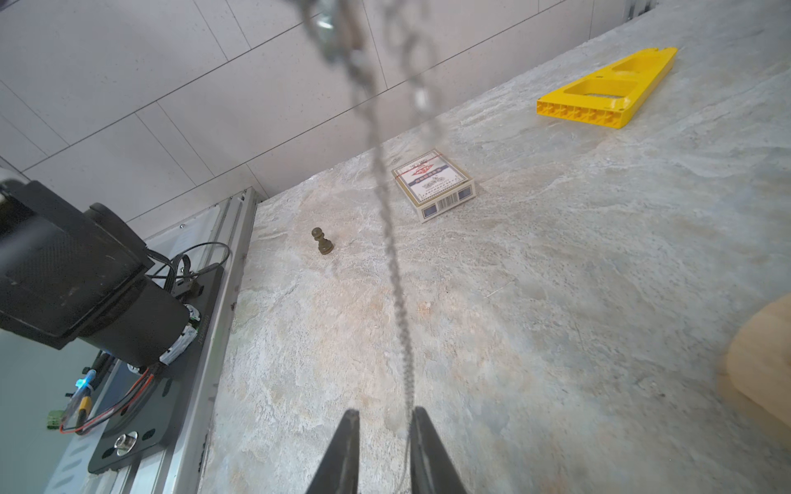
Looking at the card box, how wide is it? around 6.3 centimeters
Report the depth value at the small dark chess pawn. around 30.4 centimeters
